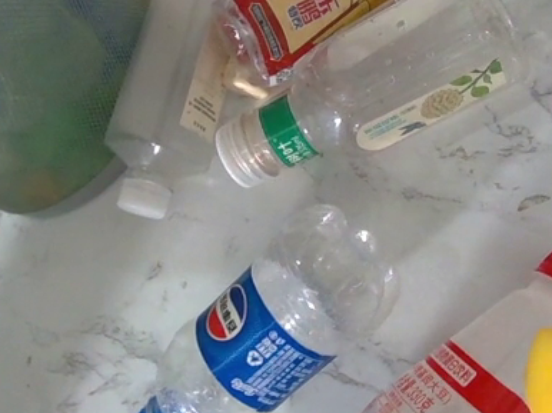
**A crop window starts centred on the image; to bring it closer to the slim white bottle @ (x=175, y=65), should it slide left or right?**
Left.

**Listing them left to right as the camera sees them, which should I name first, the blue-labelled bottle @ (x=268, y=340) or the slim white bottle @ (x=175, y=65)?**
The slim white bottle.

